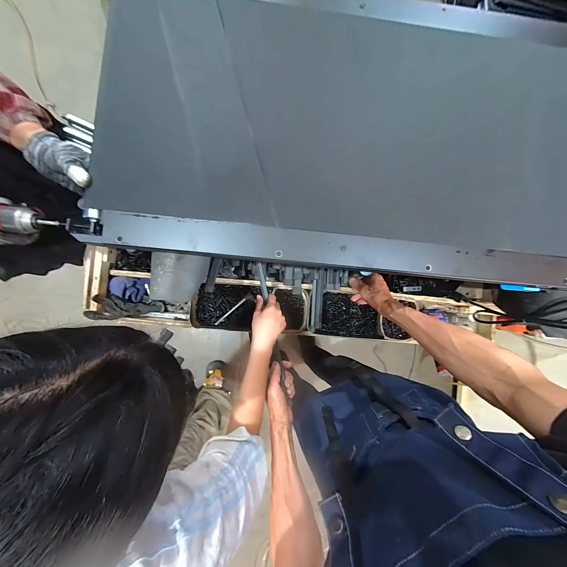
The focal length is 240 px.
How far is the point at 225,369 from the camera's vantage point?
1174mm

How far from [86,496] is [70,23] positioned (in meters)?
2.158

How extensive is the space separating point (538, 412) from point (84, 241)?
0.636 metres

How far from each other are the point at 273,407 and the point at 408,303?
472 millimetres

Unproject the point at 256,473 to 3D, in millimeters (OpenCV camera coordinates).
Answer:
(-50, 347, 436)

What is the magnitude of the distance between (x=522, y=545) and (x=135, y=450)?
0.906 feet

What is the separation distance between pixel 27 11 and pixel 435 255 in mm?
2231

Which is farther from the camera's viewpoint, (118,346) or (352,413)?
(352,413)

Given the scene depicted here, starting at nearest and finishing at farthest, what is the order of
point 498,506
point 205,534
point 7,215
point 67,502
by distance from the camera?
1. point 67,502
2. point 498,506
3. point 205,534
4. point 7,215

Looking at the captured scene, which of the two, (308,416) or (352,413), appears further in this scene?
(308,416)

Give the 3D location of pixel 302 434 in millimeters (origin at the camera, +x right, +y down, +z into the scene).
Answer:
(54, 421, 663)

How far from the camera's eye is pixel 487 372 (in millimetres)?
340

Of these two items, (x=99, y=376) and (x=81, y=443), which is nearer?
(x=81, y=443)

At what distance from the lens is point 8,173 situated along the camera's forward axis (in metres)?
0.470

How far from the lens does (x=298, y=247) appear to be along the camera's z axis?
1.297ft

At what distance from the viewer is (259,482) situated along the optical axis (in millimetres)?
424

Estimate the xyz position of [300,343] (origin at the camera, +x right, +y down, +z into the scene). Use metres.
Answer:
(0.086, 0.309, 1.220)

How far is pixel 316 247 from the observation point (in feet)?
1.302

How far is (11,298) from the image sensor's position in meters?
1.135

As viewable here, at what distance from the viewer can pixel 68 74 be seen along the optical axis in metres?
1.253

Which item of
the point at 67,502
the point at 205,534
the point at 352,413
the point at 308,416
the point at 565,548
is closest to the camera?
the point at 67,502

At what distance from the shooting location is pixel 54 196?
553 mm

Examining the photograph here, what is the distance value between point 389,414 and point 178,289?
0.451 metres
